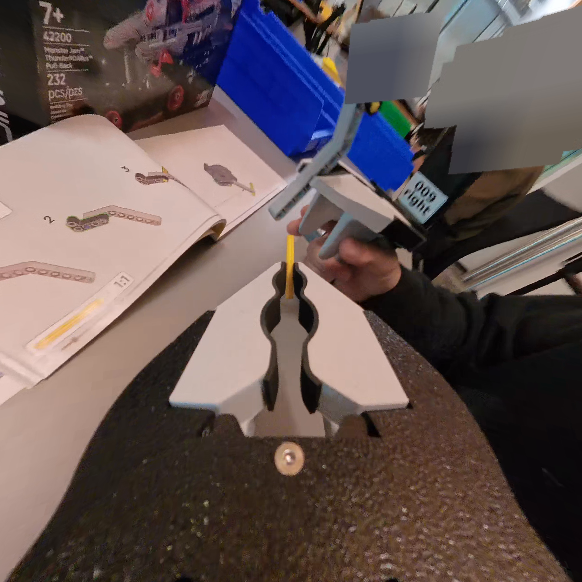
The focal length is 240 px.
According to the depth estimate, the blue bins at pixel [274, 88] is 384 mm from the camera.
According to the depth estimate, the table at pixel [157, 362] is 75 mm from the camera.
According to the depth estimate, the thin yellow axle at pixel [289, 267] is 136 mm from the camera.
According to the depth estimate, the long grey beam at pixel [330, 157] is 122 mm from the camera.
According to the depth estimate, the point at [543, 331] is 283 mm from the camera.
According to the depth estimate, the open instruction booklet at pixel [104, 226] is 167 mm from the camera.
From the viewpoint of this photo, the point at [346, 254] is 187 mm away.
